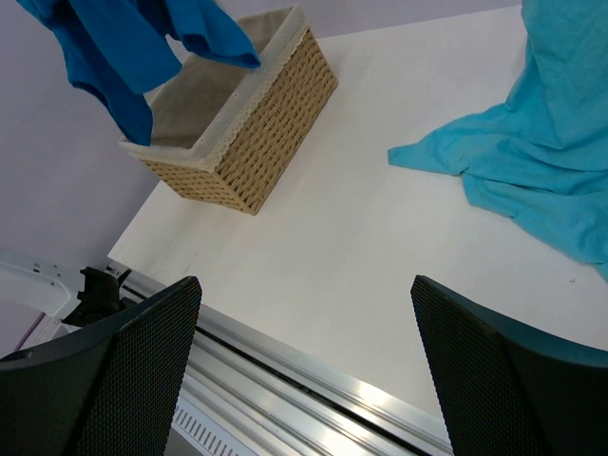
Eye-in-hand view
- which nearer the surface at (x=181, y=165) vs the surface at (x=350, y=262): The surface at (x=350, y=262)
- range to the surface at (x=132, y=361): 9 centimeters
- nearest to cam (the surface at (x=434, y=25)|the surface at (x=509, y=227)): The surface at (x=509, y=227)
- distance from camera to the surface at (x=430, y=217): 51 centimeters
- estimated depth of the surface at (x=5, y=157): 71 centimeters
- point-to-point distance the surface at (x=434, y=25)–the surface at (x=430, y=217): 46 centimeters
